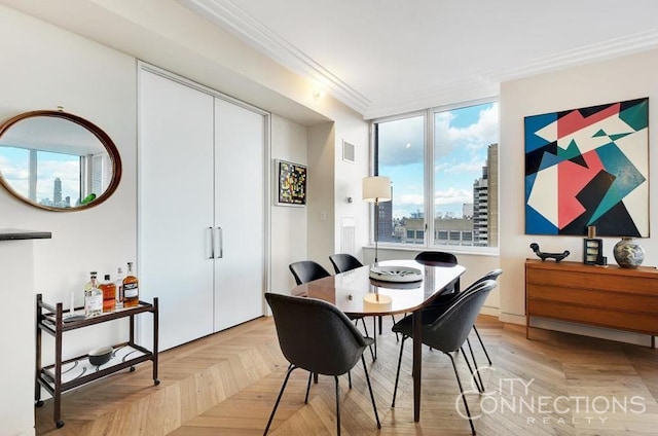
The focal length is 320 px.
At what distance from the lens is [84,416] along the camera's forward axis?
1891 millimetres

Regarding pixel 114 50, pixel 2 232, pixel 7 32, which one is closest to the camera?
pixel 2 232

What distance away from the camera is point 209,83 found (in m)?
3.02

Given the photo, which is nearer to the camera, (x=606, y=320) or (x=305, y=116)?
(x=606, y=320)

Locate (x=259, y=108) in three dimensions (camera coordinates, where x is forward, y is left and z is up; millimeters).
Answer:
(3670, 804, 1269)

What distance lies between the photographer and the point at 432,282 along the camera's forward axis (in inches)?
89.2

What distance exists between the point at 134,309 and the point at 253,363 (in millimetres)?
1019

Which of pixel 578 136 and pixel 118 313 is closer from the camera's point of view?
pixel 118 313

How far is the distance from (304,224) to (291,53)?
2083 mm

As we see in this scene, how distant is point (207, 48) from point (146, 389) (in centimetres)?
257

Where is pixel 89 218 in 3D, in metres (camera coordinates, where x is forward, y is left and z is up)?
(2.27, 1.71, 0.00)

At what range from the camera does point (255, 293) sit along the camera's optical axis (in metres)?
3.71

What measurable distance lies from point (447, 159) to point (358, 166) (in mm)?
1229

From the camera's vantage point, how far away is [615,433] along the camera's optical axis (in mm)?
1760

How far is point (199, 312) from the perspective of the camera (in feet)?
10.2

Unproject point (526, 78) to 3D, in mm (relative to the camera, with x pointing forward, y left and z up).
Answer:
(3455, -2159, 1520)

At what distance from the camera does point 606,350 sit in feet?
9.27

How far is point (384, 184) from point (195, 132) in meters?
2.18

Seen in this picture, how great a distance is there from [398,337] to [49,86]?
3396 mm

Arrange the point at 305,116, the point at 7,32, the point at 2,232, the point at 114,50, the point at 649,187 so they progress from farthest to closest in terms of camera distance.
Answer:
the point at 305,116
the point at 649,187
the point at 114,50
the point at 7,32
the point at 2,232

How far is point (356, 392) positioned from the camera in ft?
7.05

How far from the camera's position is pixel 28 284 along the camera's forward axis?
162 centimetres
